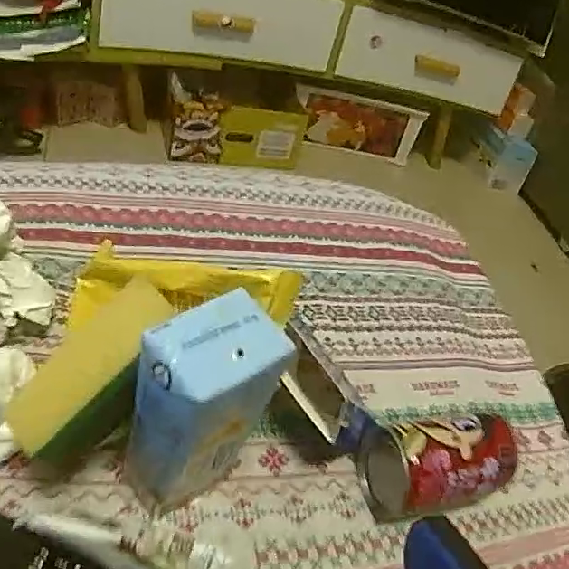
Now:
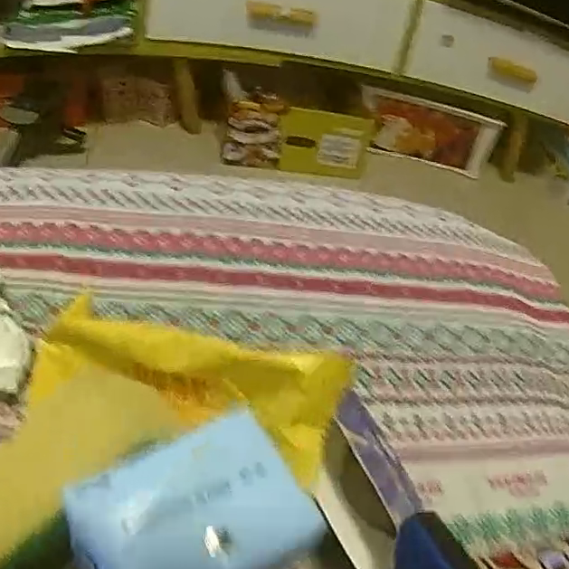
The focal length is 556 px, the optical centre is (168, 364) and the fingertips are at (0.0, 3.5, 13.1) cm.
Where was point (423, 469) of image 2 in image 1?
[359, 375]
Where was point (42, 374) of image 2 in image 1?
[79, 301]
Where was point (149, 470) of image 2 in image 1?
[191, 316]
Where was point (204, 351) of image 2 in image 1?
[199, 273]
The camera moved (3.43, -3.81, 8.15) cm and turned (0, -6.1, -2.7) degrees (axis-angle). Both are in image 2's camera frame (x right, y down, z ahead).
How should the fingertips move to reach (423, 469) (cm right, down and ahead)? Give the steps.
Match in image 1: (359, 375)
Lens distortion: too large to triangulate
Depth ≈ 25.2 cm
Right of the camera ≈ 12.7 cm
Down from the camera ≈ 5.2 cm
From the fingertips = (right, down, depth) - fingertips = (12.7, 5.2, 25.2) - (0.0, 3.5, 13.1) = (12.7, 1.7, 12.1) cm
Is that point where the fingertips would close? no
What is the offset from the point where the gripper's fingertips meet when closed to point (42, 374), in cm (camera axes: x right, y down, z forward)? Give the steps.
Match in image 1: (79, 301)
Lens distortion: small
With the camera's turn undone = (79, 301) rotated by (0, 6.1, 2.7) degrees = (142, 299)
Disparity in x = 142 - 42 = 100 px
Pixels from centre = 142 - 168 = -26 px
Depth = (focal length * move right - pixels from centre * move ahead) / disparity = (556 * 3.43 - (-26) * 8.15) / 100 = (1907.08 - (-211.9)) / 100 = 2118.98 / 100 = 21.2 cm
Right of the camera = (x - centre x) * depth / focal length = (42 - 168) * 21.2 / 556 = -4.8 cm
Down from the camera = (y - centre y) * depth / focal length = (374 - 364) * 21.2 / 556 = 0.4 cm
From the fingertips = (right, down, depth) - fingertips = (-4.8, 0.4, 21.2) - (0.0, 3.5, 13.1) = (-4.8, -3.1, 8.1) cm
Is that point where the fingertips would close? no
